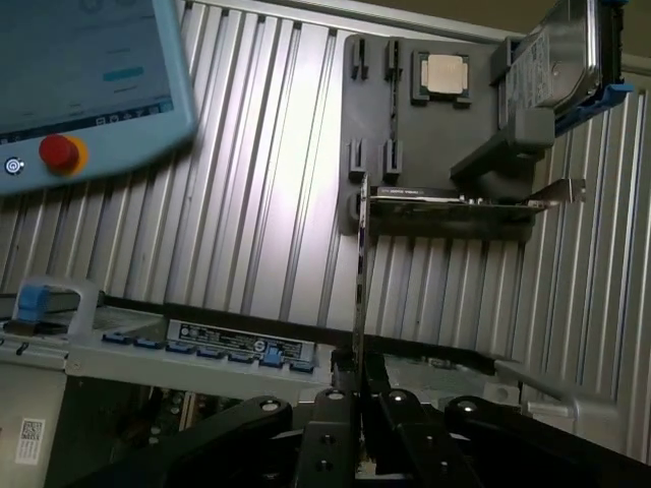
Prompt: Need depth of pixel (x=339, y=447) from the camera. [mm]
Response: Approximately 83 mm.

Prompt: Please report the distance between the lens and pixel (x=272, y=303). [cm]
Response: That's 40.5 cm.

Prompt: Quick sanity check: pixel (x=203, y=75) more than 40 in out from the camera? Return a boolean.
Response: False

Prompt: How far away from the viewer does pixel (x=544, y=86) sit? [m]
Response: Approximately 0.350 m.

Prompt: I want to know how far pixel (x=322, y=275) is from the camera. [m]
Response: The depth is 0.412 m.

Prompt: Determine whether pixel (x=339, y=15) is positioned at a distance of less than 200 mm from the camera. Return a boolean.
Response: False

